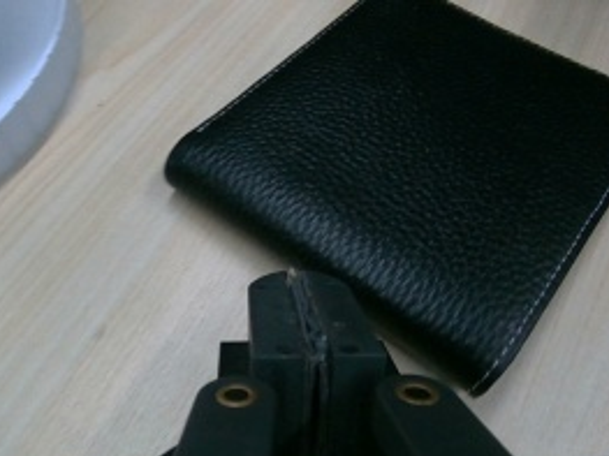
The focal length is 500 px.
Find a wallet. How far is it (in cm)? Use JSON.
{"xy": [422, 156], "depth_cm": 13.8}
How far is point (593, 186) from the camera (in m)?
0.133
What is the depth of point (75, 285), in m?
0.134
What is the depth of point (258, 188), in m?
0.133
